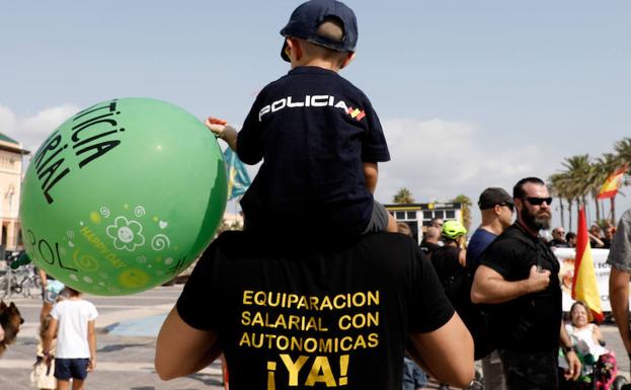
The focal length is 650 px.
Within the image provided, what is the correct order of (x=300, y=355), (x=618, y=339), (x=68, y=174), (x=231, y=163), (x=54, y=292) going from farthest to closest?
1. (x=618, y=339)
2. (x=54, y=292)
3. (x=231, y=163)
4. (x=68, y=174)
5. (x=300, y=355)

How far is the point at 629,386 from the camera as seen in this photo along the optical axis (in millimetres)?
3771

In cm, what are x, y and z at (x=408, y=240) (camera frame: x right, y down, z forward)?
(25, 12, 174)

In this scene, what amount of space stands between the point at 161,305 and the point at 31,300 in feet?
18.8

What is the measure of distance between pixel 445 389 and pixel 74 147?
7172mm

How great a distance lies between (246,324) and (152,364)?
9.53 meters

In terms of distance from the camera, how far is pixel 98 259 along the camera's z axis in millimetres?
2029

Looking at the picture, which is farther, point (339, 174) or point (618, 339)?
point (618, 339)

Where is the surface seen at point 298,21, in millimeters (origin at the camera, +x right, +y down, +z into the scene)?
(-48, -479, 1810)

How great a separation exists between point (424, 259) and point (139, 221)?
868 millimetres

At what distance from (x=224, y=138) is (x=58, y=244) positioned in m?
0.67

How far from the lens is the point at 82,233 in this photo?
1967mm

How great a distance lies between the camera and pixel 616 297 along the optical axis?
3.71m

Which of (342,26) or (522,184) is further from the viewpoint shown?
(522,184)

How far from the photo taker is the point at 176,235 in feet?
6.69

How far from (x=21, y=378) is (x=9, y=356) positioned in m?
2.12

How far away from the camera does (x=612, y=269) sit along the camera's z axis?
3775mm

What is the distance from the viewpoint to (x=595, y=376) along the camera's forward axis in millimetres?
7168

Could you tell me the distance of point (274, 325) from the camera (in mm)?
1654

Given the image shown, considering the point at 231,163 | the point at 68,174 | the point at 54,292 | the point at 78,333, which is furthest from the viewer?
the point at 54,292

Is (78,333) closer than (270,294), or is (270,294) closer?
(270,294)

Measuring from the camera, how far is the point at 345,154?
1.67m

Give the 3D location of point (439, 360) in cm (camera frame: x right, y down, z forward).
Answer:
(33, 45, 177)
